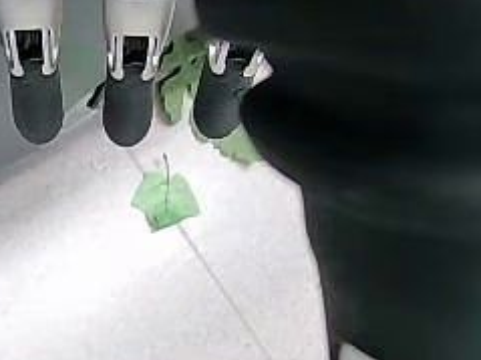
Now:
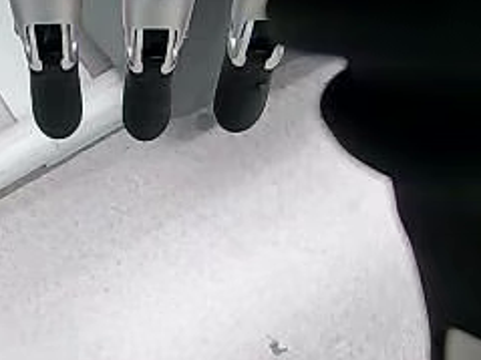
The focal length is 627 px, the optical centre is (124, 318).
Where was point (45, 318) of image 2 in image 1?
out of view
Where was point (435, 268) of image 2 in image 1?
on the gripper
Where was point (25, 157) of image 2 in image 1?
out of view
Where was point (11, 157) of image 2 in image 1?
out of view
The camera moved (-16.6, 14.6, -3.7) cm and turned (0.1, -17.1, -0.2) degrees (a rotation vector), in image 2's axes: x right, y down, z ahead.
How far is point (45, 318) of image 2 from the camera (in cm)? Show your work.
In image 1: out of view, so can't triangulate
Depth by eye ~ 56.1 cm
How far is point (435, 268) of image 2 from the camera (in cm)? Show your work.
In image 1: it moves with the camera, so can't triangulate
Depth by eye ~ 7.0 cm
